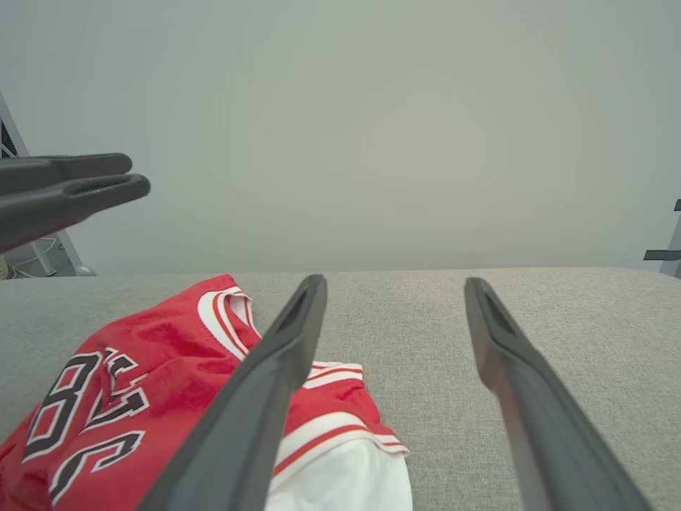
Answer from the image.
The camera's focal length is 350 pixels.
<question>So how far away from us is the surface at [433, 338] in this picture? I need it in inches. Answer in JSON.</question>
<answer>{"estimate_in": 11.9}</answer>
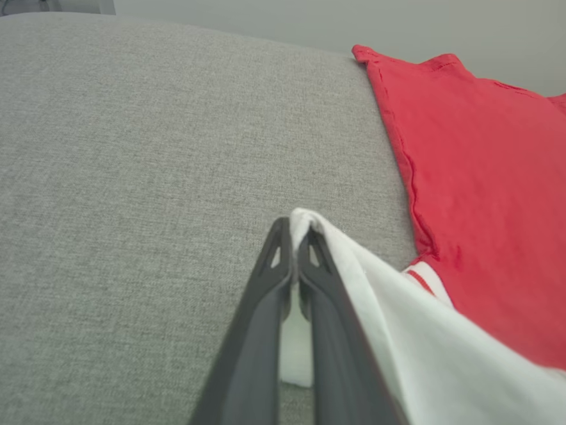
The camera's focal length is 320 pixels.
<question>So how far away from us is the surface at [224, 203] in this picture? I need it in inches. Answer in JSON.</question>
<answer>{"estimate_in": 6.5}</answer>
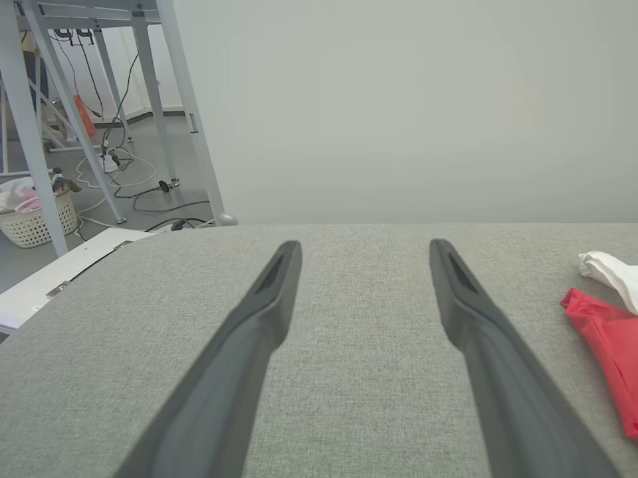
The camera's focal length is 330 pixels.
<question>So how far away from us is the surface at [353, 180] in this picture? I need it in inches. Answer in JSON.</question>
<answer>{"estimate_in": 24.5}</answer>
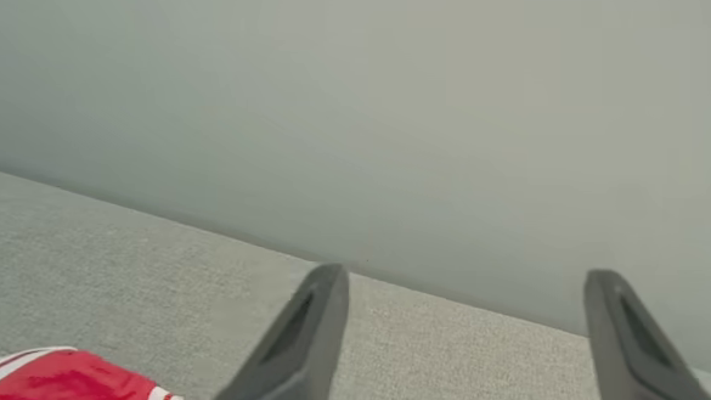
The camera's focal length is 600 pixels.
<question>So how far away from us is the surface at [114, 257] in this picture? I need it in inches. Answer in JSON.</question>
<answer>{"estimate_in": 15.7}</answer>
